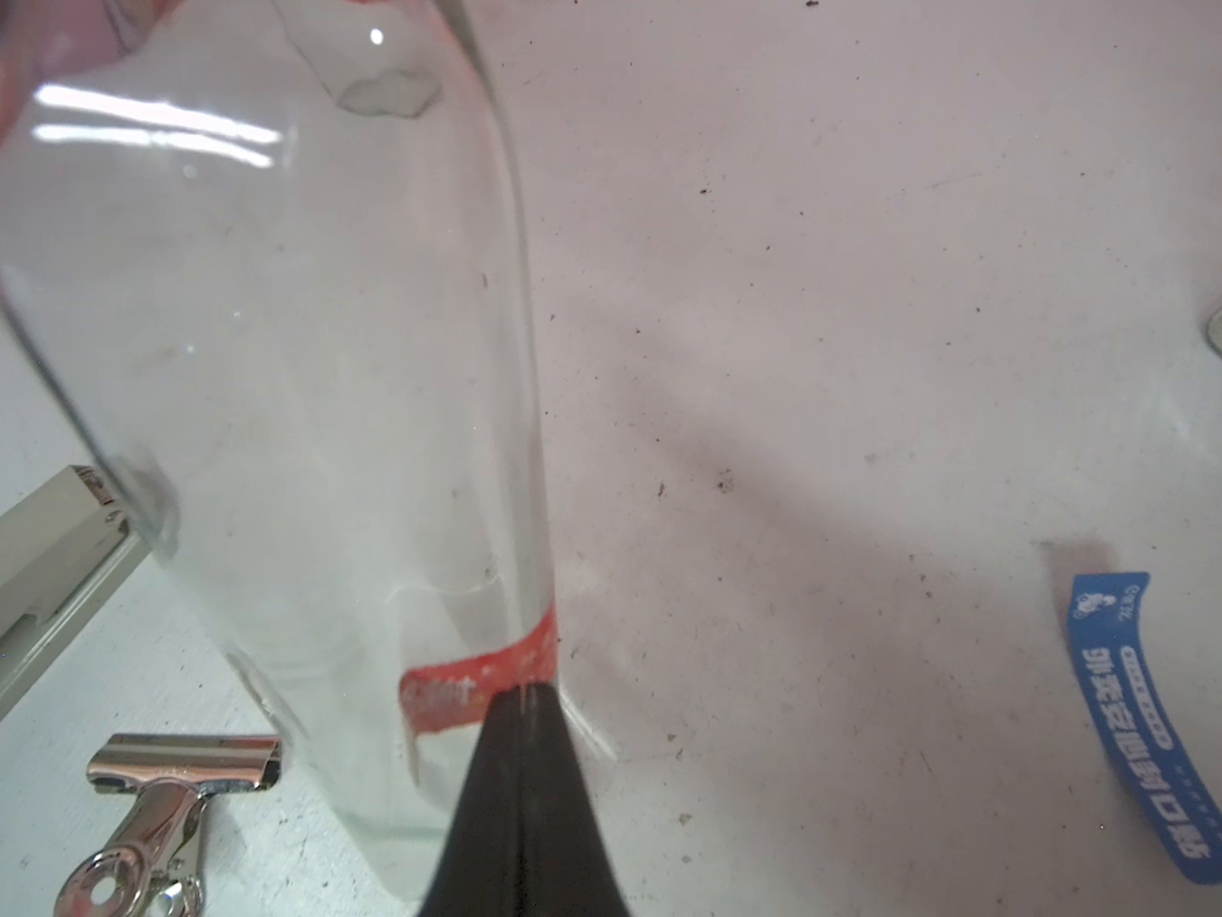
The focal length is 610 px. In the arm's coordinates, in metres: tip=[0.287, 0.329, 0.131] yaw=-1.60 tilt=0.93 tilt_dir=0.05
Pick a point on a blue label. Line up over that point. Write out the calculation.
Blue label: at (1141, 741)
Where the gripper would land: (568, 707)
Error right in the picture ≈ 0.171 m
Error up in the picture ≈ -0.006 m
Picture right, in the arm's axes = (cos(yaw), sin(yaw)) = (cos(-1.60), sin(-1.60)) = (-0.029, -1.000)
Picture up, in the arm's axes = (-sin(yaw), cos(yaw)) = (1.000, -0.029)
Move = error right × picture right + error up × picture up = 0.171 × (-0.029, -1.000) + (-0.006) × (1.000, -0.029) = (-0.011, -0.171) m
New position = tip + move = (0.287, 0.329) + (-0.011, -0.171) = (0.276, 0.158) m
Distance to move = √((-0.011)² + (-0.171)²) = 0.171 m
Already lined up (within 0.02 m)? 0.171 ≥ 0.02, so no
